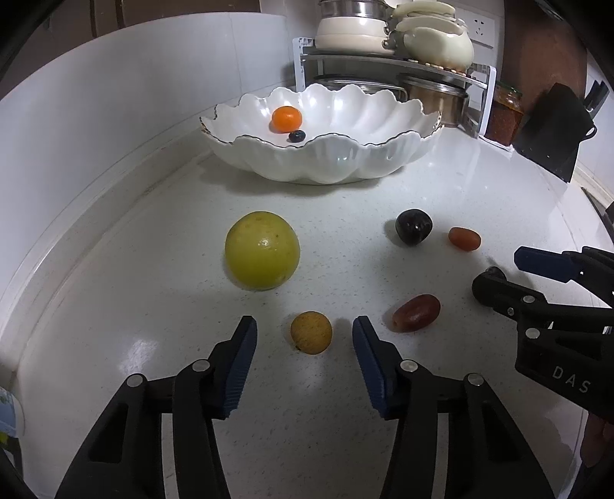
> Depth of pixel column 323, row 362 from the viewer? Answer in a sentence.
Along the camera's viewing axis, pixel column 323, row 362 is 12.0cm out.
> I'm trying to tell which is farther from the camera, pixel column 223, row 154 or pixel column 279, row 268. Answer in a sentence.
In terms of distance to the camera, between pixel column 223, row 154 and pixel column 279, row 268 the larger belongs to pixel column 223, row 154.
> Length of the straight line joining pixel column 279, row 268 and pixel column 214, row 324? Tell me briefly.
Straight-line distance, pixel column 279, row 268 to pixel column 214, row 324: 5.6cm.
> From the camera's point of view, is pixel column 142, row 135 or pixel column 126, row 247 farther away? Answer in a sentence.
Out of pixel column 126, row 247 and pixel column 142, row 135, the one further from the camera is pixel column 142, row 135.
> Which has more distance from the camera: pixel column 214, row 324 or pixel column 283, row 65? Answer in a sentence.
Out of pixel column 283, row 65 and pixel column 214, row 324, the one further from the camera is pixel column 283, row 65.
